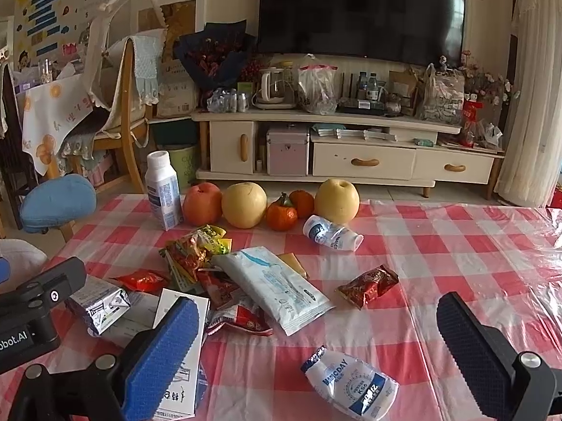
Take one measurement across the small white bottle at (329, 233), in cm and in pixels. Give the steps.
Real size ≈ 9.4 cm
Endpoints: (303, 224), (359, 245)
Size in the image = √((359 - 303)² + (245 - 224)²) = 60 px
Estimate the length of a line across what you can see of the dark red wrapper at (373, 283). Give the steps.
Real size ≈ 7.1 cm
Endpoints: (346, 299), (394, 272)
Size in the image = √((394 - 346)² + (299 - 272)²) = 55 px
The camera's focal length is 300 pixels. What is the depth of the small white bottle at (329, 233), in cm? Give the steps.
Depth = focal length · real size / size in the image = 300 · 9.4 / 60 = 47.0 cm
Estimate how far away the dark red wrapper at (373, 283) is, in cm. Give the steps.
Depth = focal length · real size / size in the image = 300 · 7.1 / 55 = 38.7 cm
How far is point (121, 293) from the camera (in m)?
0.278
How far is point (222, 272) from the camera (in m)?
0.357
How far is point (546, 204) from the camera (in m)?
1.527
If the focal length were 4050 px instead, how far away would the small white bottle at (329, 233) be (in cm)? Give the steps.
Depth = focal length · real size / size in the image = 4050 · 9.4 / 60 = 634.5 cm
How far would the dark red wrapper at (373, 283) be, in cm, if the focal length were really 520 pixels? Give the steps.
Depth = focal length · real size / size in the image = 520 · 7.1 / 55 = 67.1 cm
